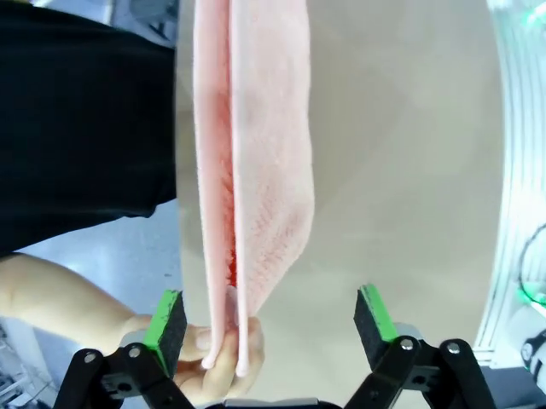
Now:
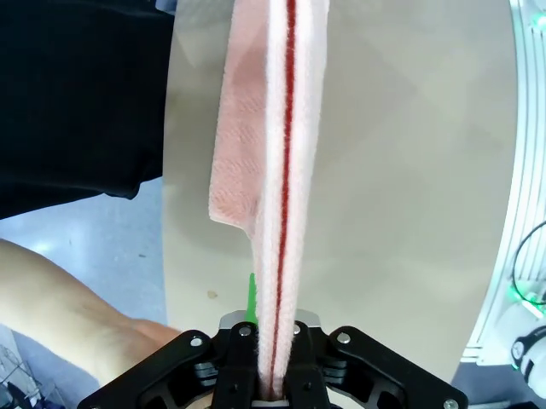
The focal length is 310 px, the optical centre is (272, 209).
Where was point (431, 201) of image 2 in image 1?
[425, 211]
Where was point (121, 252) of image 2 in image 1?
[147, 272]
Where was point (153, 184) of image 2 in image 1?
[175, 206]
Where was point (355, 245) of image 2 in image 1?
[355, 257]
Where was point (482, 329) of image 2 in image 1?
[492, 332]
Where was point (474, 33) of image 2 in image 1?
[458, 43]
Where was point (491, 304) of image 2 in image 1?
[500, 307]
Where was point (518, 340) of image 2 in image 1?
[527, 342]
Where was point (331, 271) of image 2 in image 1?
[334, 282]
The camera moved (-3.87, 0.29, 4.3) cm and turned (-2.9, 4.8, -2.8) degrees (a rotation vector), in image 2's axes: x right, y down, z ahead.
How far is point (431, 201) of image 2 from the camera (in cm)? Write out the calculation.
In image 1: (425, 211)
Lens distortion: too large to triangulate
Depth by eye ≈ 44.3 cm
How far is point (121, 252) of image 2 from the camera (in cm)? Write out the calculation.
In image 1: (147, 272)
Lens distortion: too large to triangulate
Depth by eye ≈ 168.6 cm
